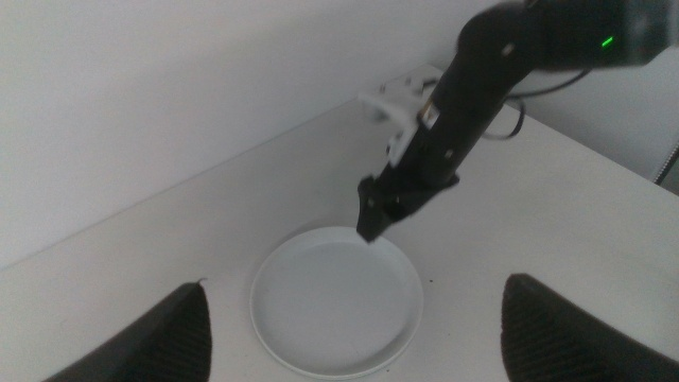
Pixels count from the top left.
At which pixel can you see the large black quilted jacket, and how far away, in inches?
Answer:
I can't spot any large black quilted jacket.
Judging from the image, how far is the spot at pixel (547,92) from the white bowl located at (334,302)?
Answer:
~23.9in
